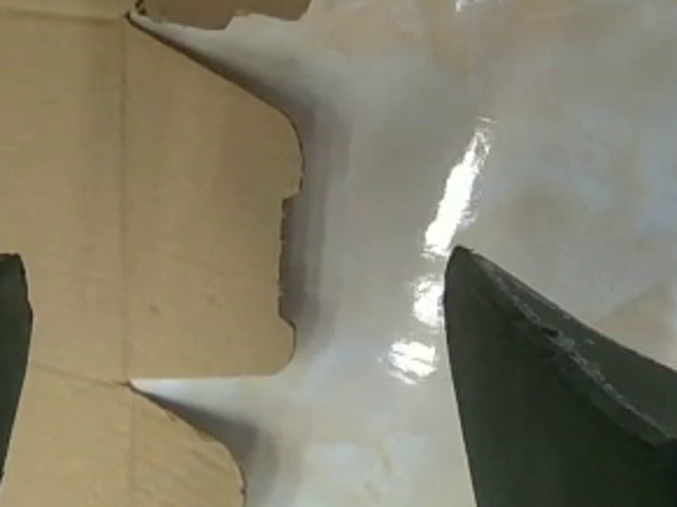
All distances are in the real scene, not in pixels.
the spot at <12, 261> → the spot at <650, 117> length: 4.5 inches
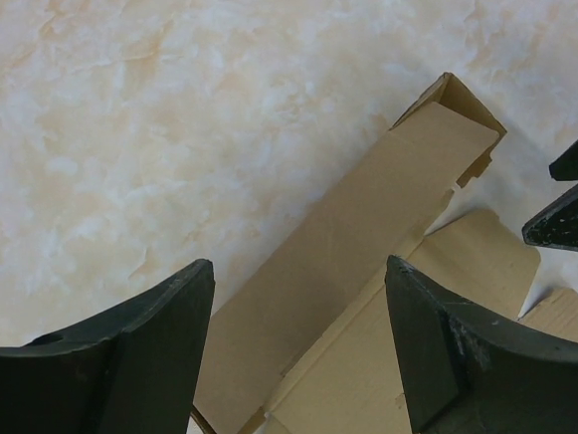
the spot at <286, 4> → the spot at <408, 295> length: 12.2 inches
